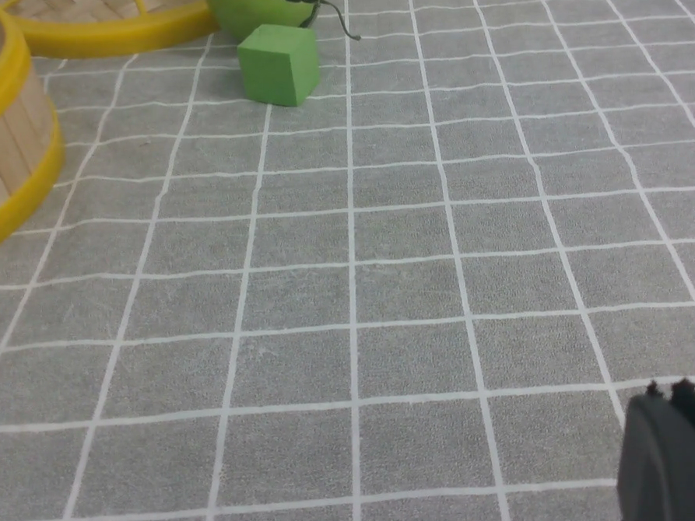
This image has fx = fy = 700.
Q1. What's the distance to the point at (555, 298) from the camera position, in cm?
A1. I'd estimate 30.7 cm.

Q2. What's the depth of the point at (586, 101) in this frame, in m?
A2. It's roughly 0.428 m from the lens.

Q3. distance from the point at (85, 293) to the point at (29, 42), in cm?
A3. Looks like 27.3 cm.

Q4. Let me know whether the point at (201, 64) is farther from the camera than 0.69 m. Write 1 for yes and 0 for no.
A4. 0

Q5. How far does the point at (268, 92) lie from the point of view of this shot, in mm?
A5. The camera is 445 mm from the point at (268, 92).

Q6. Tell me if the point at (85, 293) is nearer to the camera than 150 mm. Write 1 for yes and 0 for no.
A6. 0

